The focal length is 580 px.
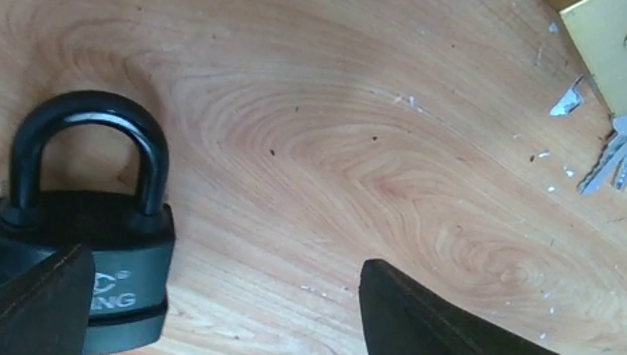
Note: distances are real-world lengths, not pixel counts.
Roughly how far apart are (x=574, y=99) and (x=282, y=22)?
0.09m

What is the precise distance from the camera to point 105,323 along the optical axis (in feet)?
0.53

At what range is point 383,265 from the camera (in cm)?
13.7

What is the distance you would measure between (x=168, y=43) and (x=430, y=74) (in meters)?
0.07

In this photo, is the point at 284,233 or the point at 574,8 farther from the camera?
the point at 284,233

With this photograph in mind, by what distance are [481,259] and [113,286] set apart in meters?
0.14

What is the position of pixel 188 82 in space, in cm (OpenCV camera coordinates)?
(-3.3, -2.5, 15.0)

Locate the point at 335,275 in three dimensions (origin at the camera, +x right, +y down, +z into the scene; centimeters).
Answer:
(0.8, 3.7, 21.9)

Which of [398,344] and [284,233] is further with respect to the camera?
[284,233]

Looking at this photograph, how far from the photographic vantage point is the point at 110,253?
0.15 m

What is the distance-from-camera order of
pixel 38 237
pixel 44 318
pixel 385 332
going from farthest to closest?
pixel 38 237
pixel 385 332
pixel 44 318

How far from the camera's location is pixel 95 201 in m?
0.16

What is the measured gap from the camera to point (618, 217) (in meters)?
0.23

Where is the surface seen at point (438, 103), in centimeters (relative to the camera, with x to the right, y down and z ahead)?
(3.5, -2.1, 17.3)

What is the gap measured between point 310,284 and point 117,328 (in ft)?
0.26

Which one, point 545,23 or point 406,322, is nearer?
point 406,322

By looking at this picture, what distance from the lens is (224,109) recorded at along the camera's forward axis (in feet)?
0.52

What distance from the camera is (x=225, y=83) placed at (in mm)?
153

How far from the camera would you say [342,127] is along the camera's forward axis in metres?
0.17

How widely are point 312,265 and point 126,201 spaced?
0.08m

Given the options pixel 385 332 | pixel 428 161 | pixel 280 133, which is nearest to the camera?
pixel 385 332

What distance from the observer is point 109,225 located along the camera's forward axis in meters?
0.16

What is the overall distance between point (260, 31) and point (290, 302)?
0.385 ft
